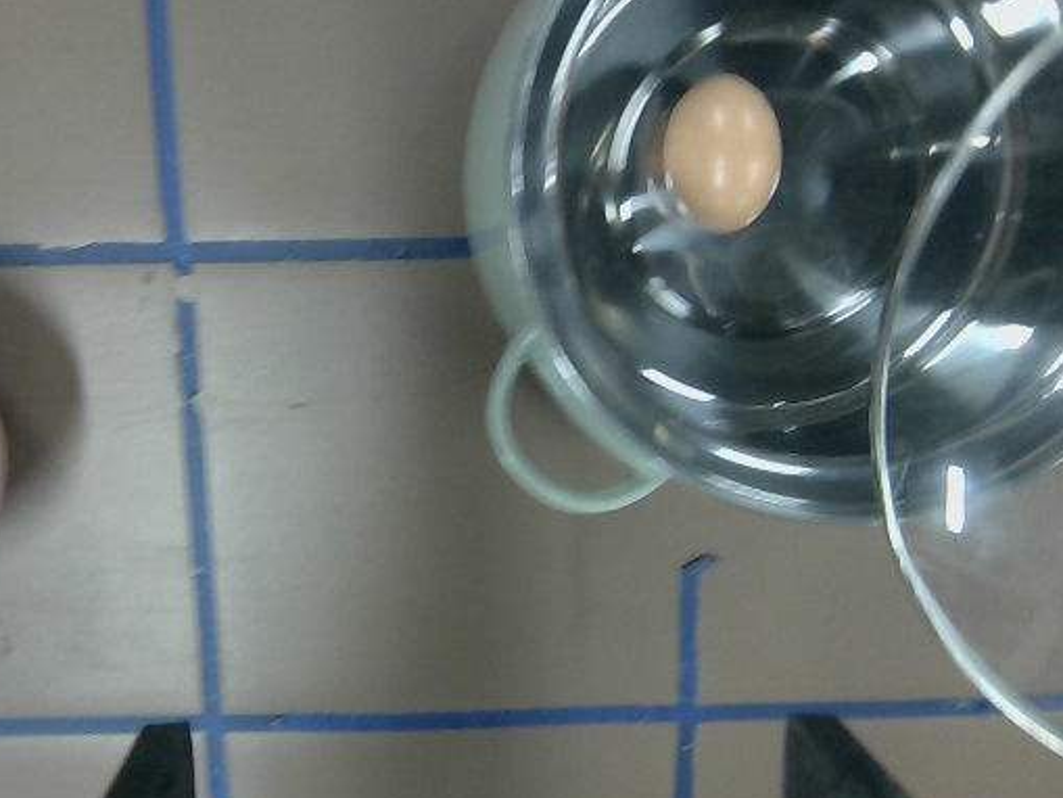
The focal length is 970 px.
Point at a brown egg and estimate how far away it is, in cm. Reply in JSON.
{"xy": [723, 136], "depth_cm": 35.5}
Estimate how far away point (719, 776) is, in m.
0.50
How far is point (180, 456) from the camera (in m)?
0.46
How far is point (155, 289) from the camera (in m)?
0.45
